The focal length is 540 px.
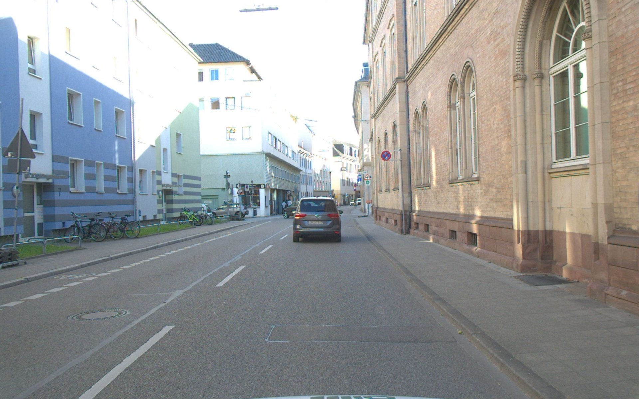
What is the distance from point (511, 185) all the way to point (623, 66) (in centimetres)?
415

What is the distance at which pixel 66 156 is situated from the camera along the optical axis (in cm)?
2182

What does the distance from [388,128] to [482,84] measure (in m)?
13.5

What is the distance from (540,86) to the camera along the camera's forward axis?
31.6 ft

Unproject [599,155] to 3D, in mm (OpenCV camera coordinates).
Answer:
(3639, -512, 7120)

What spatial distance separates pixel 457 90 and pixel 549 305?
9.05 m

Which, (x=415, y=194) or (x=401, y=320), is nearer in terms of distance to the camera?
(x=401, y=320)

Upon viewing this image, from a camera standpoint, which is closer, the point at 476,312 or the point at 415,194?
the point at 476,312

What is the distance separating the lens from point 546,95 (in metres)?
9.29

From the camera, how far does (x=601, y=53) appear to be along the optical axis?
22.8 feet

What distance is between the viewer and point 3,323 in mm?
7160

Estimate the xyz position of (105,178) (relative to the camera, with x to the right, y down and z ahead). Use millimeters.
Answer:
(-10344, -808, 25292)

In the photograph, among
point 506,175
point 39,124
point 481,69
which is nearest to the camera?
point 506,175

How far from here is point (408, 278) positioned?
1034cm

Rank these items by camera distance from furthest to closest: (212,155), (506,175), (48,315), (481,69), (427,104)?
(212,155), (427,104), (481,69), (506,175), (48,315)

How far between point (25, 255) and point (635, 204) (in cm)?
1535

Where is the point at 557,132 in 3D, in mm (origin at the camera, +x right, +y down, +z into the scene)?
(4156, -1081, 9607)

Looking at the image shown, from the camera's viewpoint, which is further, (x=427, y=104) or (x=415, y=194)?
(x=415, y=194)

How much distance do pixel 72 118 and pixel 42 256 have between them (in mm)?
9851

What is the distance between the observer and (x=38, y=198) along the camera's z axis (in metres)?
20.6

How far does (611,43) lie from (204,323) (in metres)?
6.18

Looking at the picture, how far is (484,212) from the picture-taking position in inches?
486

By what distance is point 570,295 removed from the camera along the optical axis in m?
7.38
